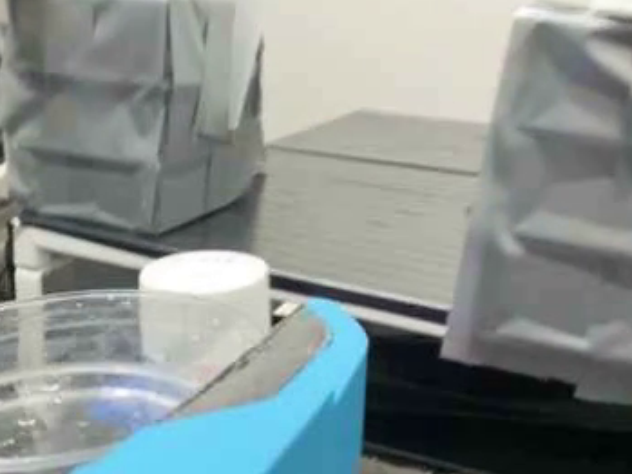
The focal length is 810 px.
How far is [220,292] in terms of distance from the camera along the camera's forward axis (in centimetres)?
23.3

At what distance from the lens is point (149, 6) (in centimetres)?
36.1

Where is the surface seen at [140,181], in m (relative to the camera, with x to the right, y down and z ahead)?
(-0.084, -0.026, 0.388)

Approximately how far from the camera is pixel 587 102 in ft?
0.83

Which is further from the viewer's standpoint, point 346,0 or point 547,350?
point 346,0

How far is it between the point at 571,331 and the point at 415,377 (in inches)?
11.83

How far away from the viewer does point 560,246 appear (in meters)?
0.27

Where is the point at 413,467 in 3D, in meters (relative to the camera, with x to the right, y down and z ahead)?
(0.051, 0.119, 0.421)

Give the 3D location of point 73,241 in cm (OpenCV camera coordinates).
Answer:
(-11.9, 0.2, 40.0)

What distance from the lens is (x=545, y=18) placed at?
24.7 centimetres

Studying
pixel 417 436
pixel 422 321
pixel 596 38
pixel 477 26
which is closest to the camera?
pixel 596 38

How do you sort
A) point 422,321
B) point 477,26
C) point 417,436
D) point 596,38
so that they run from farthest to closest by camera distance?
1. point 477,26
2. point 417,436
3. point 422,321
4. point 596,38

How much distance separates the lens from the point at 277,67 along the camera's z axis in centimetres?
97.7

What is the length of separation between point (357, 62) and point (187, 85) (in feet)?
1.90

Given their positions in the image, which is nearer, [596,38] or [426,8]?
[596,38]

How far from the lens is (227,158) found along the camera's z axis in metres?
0.45

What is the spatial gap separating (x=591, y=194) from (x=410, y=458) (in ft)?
0.70

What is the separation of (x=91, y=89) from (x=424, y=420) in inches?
12.81

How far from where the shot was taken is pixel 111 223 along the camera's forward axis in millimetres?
399

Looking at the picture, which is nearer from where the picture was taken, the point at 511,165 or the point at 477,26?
the point at 511,165

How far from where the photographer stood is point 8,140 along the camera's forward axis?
1.337 feet

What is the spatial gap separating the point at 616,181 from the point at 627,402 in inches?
3.09

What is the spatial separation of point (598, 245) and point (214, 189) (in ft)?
0.76
